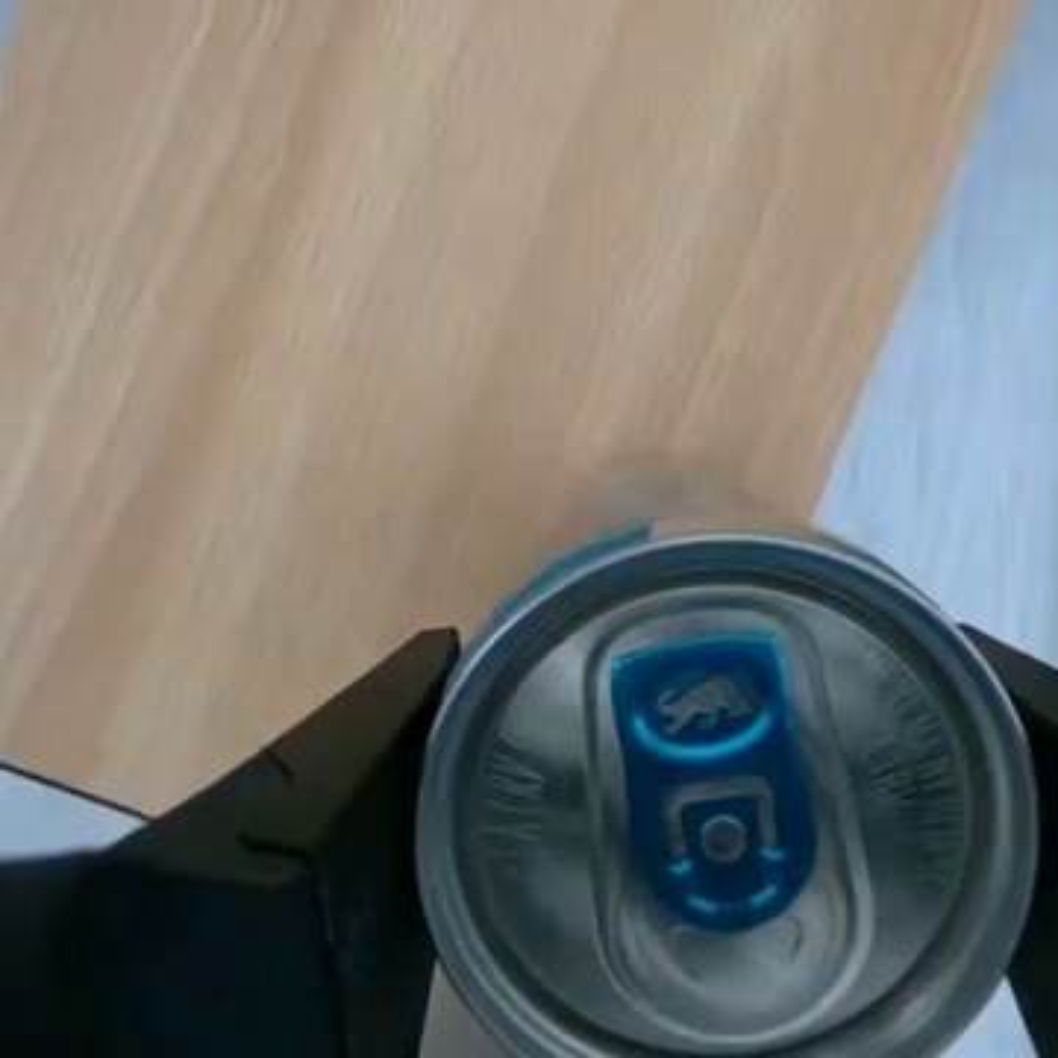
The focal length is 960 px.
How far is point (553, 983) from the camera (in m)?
0.08
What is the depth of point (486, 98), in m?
0.20
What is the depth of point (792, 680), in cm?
7.9
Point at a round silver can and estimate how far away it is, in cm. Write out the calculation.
Location: (724, 833)
Edges: (424, 783), (1030, 783)
Apparent size = 1030 - 424 = 606 px
Real size ≈ 5.0 cm
Depth = focal length · real size / apparent size = 960 · 5.0 / 606 = 7.9 cm
